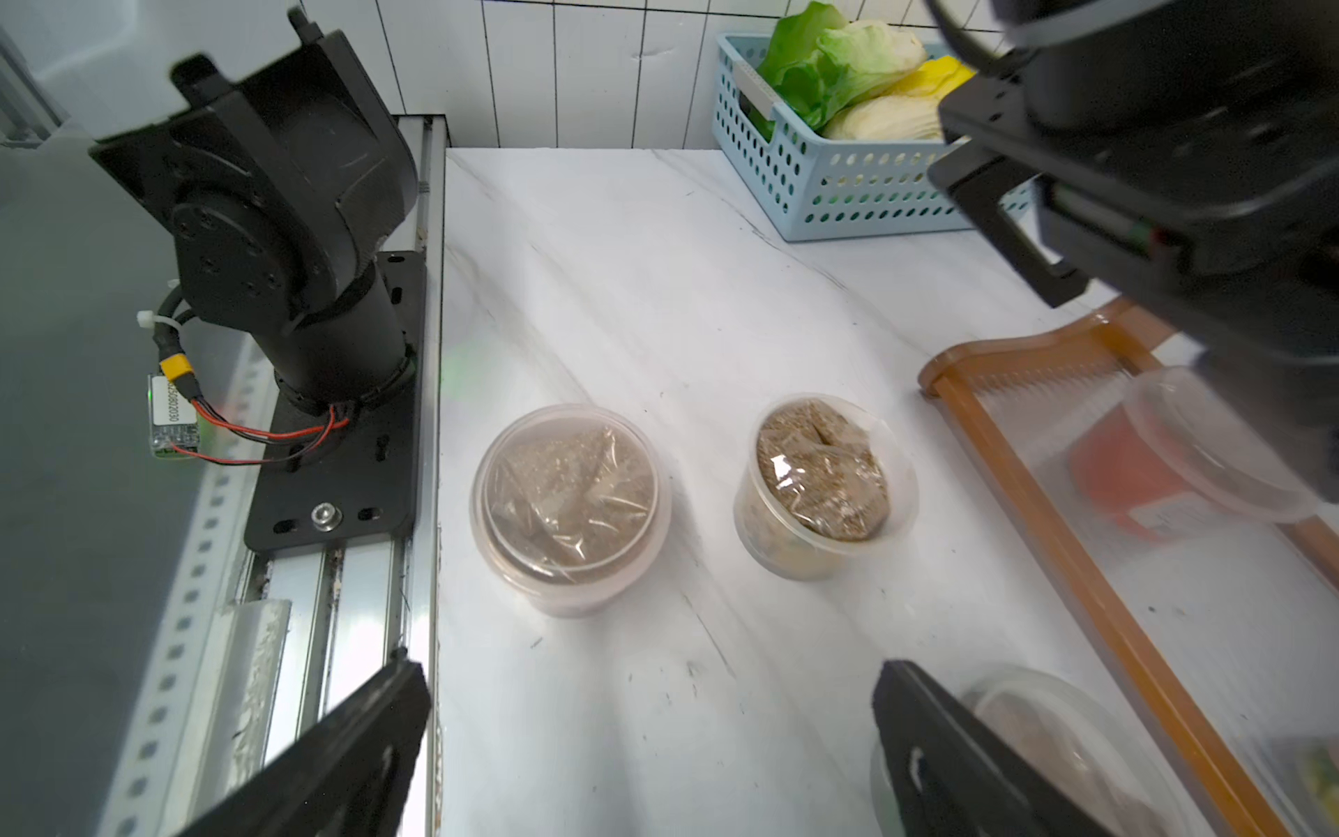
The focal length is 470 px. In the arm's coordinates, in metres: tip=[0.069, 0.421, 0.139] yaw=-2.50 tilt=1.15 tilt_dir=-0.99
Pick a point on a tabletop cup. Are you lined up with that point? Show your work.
Tabletop cup: pixel (569, 506)
Going straight down, the gripper lands at: (614, 756)
Offset right in the image ≈ -0.027 m
Offset up in the image ≈ 0.071 m
Image right, in the arm's axes = (cos(yaw), sin(yaw)) = (cos(-2.50), sin(-2.50)) = (-0.801, -0.598)
Image up, in the arm's axes = (-sin(yaw), cos(yaw)) = (0.598, -0.801)
Move = offset right × image right + offset up × image up = -0.027 × (-0.801, -0.598) + 0.071 × (0.598, -0.801) = (0.064, -0.041) m
Target = tip + move = (0.069, 0.421) + (0.064, -0.041) = (0.133, 0.380) m
Distance to move = √(0.064² + (-0.041)²) = 0.076 m
Lined up (within 0.02 m)? 0.076 ≥ 0.02, so no
